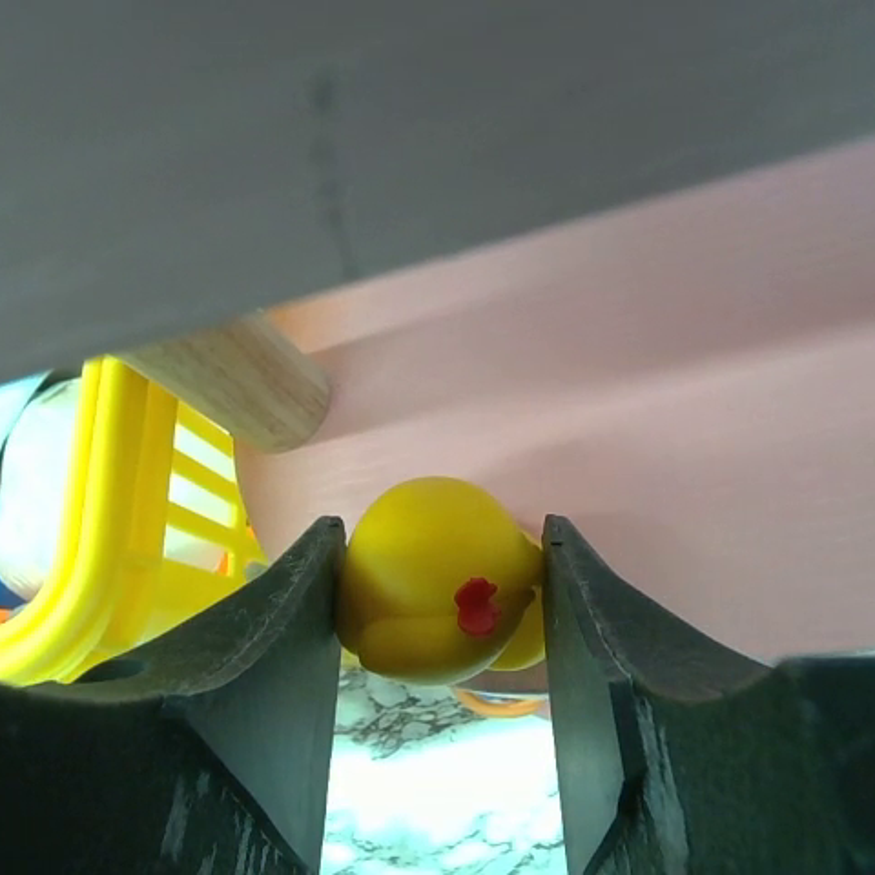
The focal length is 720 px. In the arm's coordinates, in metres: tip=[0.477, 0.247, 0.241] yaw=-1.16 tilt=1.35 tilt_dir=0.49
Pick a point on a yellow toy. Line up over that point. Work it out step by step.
Yellow toy: pixel (442, 569)
Spot straight below the gripper: (447, 535)
Error right in the picture ≈ 0.009 m
Error up in the picture ≈ -0.016 m
Picture right, in the arm's axes = (cos(yaw), sin(yaw)) = (cos(-1.16), sin(-1.16)) = (0.399, -0.917)
Picture up, in the arm's axes = (-sin(yaw), cos(yaw)) = (0.917, 0.399)
Move = error right · picture right + error up · picture up = 0.009 · (0.399, -0.917) + (-0.016) · (0.917, 0.399) = (-0.011, -0.015) m
Target = tip + move = (0.477, 0.247) + (-0.011, -0.015) = (0.466, 0.232) m
Distance to move = √((-0.011)² + (-0.015)²) = 0.019 m
Lined up to begin with (within 0.02 m)? 0.019 < 0.02, so yes
